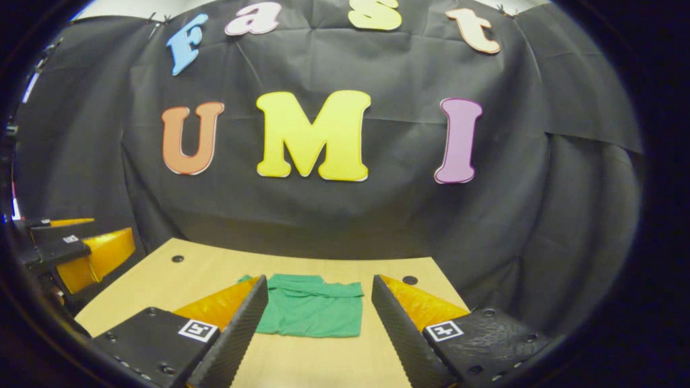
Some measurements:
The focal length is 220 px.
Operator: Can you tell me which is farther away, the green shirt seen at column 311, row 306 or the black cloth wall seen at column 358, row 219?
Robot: The black cloth wall
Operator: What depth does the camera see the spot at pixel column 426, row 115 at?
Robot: 0.607 meters
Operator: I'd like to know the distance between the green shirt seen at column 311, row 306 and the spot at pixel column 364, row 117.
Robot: 0.650 meters
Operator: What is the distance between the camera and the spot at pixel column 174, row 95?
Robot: 0.556 meters
